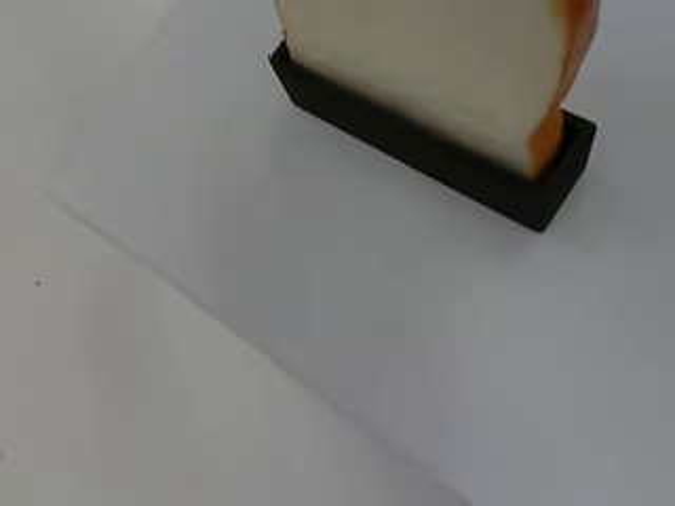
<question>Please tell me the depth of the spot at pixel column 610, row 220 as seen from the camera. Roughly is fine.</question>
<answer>21 centimeters</answer>
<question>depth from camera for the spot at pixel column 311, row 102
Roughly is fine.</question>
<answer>24 centimeters</answer>
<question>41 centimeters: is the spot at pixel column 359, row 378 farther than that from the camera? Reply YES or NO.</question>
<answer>NO</answer>
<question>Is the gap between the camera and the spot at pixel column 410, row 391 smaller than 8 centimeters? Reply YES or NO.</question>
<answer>NO</answer>
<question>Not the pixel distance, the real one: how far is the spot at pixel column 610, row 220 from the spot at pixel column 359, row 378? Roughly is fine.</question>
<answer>10 centimeters</answer>
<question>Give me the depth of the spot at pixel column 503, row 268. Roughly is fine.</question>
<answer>21 centimeters</answer>
